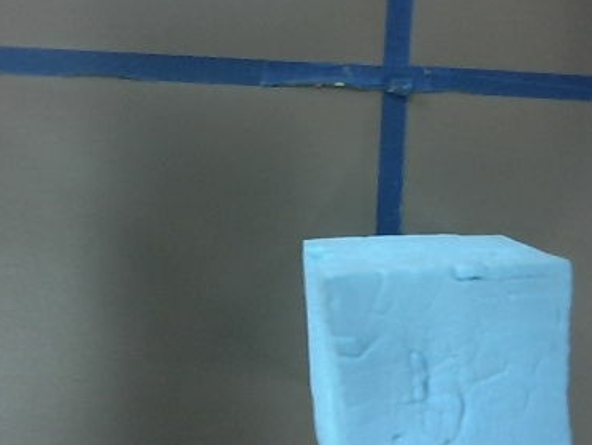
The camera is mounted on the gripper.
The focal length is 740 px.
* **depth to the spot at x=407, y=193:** 12 inches
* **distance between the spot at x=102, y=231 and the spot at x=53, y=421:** 3 inches
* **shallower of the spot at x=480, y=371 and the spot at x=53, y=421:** the spot at x=480, y=371
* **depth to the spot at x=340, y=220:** 12 inches
